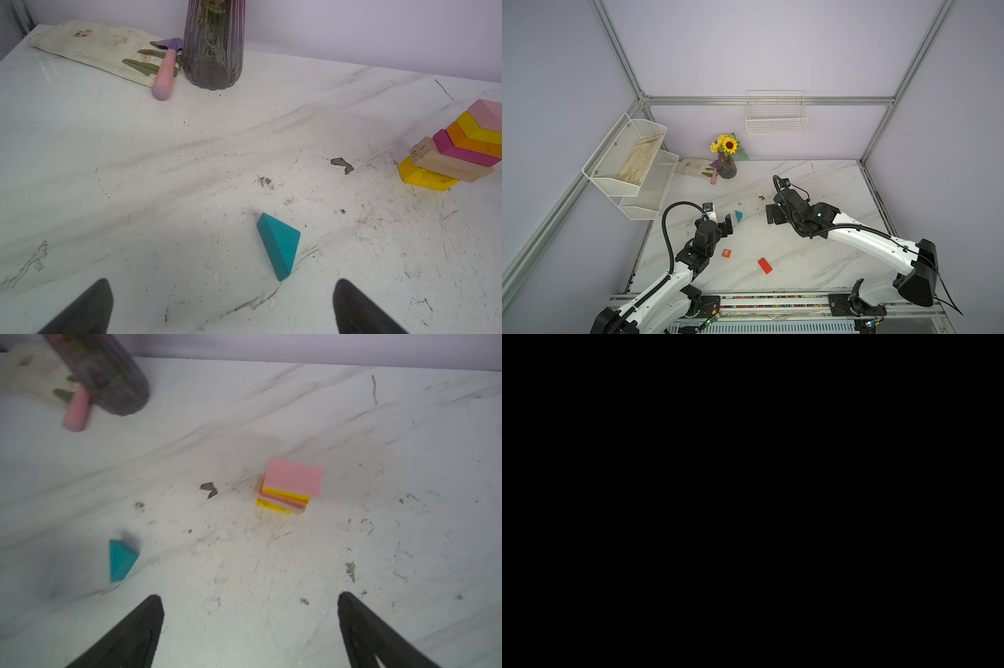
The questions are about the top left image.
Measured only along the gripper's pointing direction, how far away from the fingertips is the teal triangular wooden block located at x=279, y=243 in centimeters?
~10.0 centimeters.
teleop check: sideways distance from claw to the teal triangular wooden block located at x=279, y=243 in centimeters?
Right: 5.3 centimeters.
